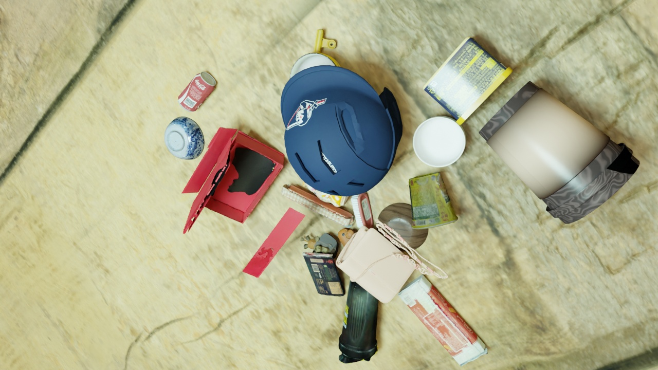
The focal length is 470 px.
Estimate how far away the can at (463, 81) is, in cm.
91.3
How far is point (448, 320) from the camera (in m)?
1.07
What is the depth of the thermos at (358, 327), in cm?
114.5
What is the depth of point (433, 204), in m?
0.95
